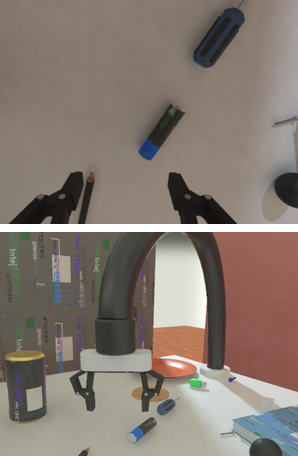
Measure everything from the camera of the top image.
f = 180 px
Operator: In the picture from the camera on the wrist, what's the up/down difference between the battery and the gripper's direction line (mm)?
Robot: 27 millimetres up
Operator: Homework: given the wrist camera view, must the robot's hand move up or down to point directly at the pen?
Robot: down
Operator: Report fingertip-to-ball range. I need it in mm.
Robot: 202 millimetres
